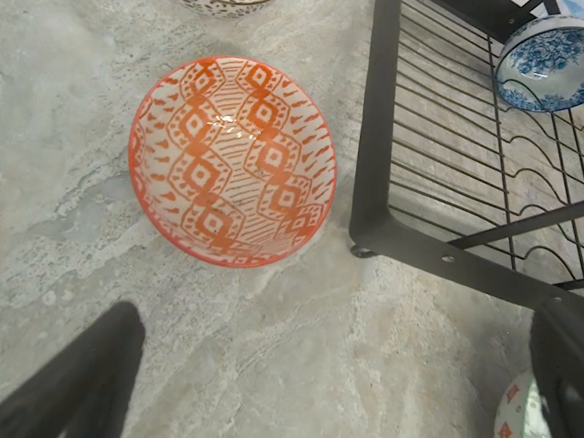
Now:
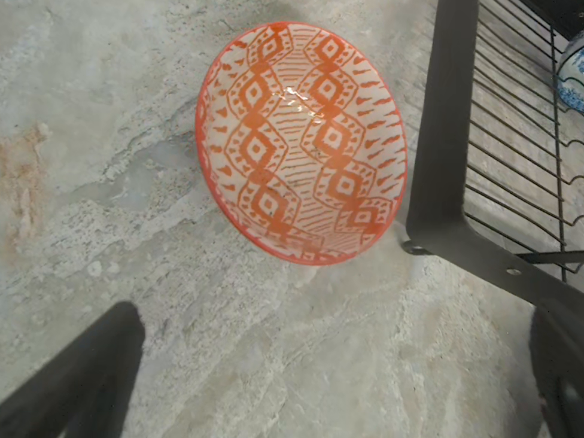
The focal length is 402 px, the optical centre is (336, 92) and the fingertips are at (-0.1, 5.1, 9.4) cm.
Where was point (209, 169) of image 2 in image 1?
[144, 193]
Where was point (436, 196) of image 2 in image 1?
[372, 198]
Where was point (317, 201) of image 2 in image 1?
[260, 216]
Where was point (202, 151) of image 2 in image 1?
[135, 177]
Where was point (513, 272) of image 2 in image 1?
[448, 259]
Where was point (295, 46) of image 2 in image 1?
[227, 78]
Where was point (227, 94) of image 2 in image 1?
[166, 127]
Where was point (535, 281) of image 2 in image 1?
[483, 271]
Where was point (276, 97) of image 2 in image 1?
[216, 126]
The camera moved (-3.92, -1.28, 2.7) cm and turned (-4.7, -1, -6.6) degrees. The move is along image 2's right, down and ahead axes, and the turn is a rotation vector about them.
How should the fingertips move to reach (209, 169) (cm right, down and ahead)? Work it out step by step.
Match in image 1: (144, 193)
Lens distortion: small
With the camera's turn undone = (144, 193) rotated by (4.7, 1, 6.6) degrees = (147, 136)
Disparity in x = 147 − 209 = -62 px
Pixels from centre = 147 − 336 = -189 px
Depth = (focal length × move right − pixels from centre × move ahead) ÷ disparity = (402 × (-3.92) − (-189) × 2.7) ÷ (-62) = (-1575.84 − (-510.3)) ÷ (-62) = -1065.54 ÷ (-62) = 17.2 cm
Right of the camera ≈ -5.5 cm
Down from the camera ≈ 3.1 cm
From the fingertips = (right, down, depth) − fingertips = (-5.5, 3.1, 17.2) − (-0.1, 5.1, 9.4) = (-5.4, -2.0, 7.8) cm
Between the fingers? no
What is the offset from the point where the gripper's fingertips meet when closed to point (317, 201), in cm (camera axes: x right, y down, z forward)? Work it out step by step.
Match in image 1: (260, 216)
Lens distortion: small
With the camera's turn undone = (260, 216) rotated by (4.7, 1, 6.6) degrees = (257, 172)
Disparity in x = 257 − 317 = -60 px
Pixels from centre = 257 − 336 = -79 px
Depth = (focal length × move right − pixels from centre × move ahead) ÷ disparity = (402 × (-3.92) − (-79) × 2.7) ÷ (-60) = (-1575.84 − (-213.3)) ÷ (-60) = -1362.54 ÷ (-60) = 22.7 cm
Right of the camera ≈ -1.1 cm
Down from the camera ≈ 5.8 cm
From the fingertips = (right, down, depth) − fingertips = (-1.1, 5.8, 22.7) − (-0.1, 5.1, 9.4) = (-1.0, 0.7, 13.3) cm
Between the fingers? no
